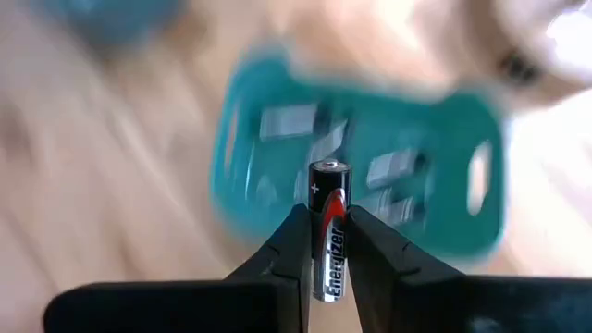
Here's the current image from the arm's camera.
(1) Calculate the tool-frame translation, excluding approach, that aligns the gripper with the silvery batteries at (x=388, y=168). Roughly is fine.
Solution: 5 centimetres to the right, then 2 centimetres down
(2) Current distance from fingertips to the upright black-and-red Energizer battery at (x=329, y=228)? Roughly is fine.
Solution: 2 centimetres
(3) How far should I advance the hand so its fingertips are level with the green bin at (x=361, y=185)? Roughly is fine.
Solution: 9 centimetres
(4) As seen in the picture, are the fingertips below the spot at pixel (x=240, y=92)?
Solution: yes
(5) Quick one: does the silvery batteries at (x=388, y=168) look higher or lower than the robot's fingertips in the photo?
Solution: higher
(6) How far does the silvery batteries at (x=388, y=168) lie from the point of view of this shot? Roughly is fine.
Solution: 21 centimetres
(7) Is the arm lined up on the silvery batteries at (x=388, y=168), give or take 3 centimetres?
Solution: no
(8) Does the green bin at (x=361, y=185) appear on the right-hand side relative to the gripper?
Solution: yes
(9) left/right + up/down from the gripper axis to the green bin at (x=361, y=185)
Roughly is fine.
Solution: 3 centimetres to the right, then 3 centimetres down
